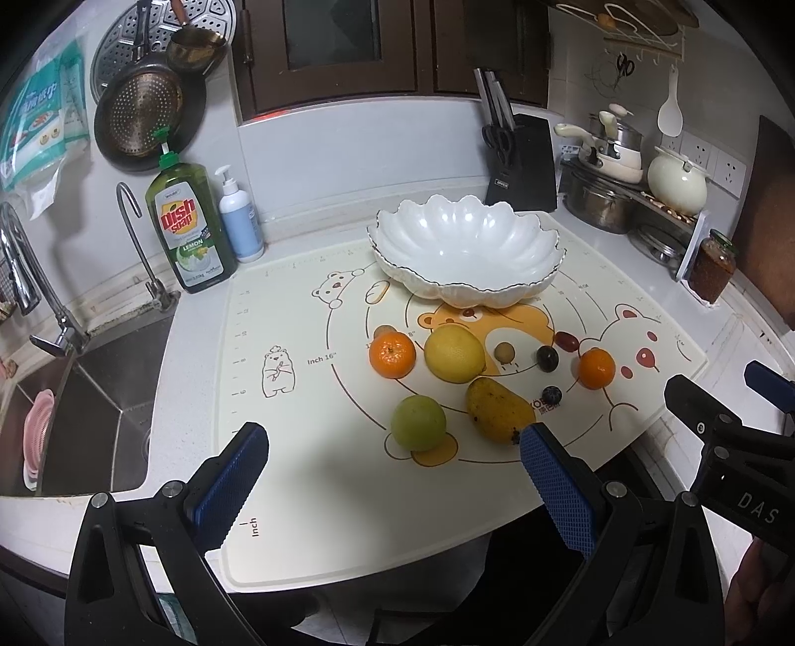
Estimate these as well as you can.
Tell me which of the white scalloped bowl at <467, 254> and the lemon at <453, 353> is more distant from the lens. the white scalloped bowl
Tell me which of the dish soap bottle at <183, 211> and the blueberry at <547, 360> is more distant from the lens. the dish soap bottle
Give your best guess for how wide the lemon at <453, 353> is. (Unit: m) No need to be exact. roughly 0.06 m
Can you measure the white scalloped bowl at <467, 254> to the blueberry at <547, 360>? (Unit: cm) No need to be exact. roughly 25 cm
